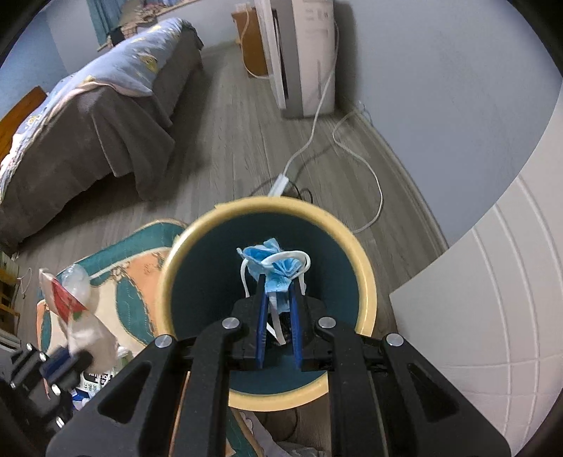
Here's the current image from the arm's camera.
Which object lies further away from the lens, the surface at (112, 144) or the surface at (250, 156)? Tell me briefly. My answer is the surface at (250, 156).
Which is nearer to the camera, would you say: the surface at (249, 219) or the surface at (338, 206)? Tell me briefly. Pretty sure it's the surface at (249, 219).
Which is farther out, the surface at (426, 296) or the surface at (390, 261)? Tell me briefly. Looks like the surface at (390, 261).
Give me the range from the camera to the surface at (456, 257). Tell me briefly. I'd say 204 mm.
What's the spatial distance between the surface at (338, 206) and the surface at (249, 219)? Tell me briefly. It comes to 361 mm.
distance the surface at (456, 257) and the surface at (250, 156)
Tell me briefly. Estimated: 689 mm.
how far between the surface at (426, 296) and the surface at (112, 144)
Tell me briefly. Around 884 mm.
